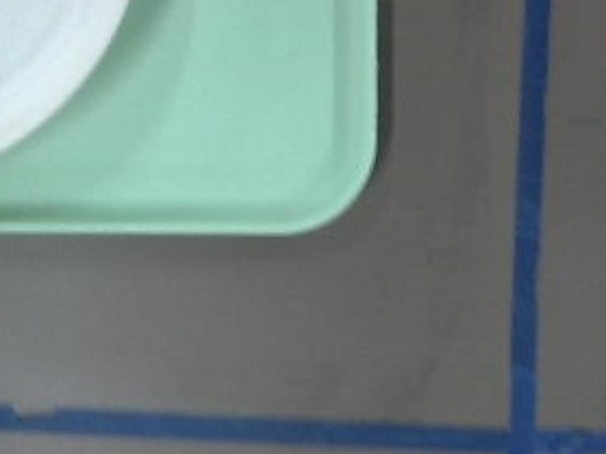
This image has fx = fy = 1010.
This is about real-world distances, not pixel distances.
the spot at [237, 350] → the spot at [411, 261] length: 7.3 cm
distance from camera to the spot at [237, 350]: 38.1 cm
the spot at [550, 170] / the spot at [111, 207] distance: 16.3 cm
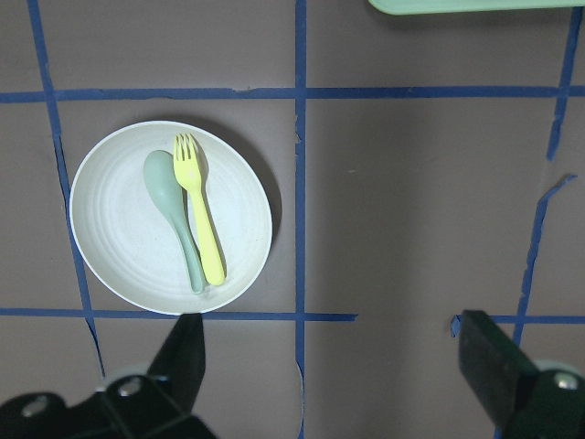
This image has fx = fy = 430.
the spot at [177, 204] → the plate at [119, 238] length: 7.9 cm
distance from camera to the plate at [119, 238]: 44.3 cm
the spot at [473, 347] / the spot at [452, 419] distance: 44.5 cm
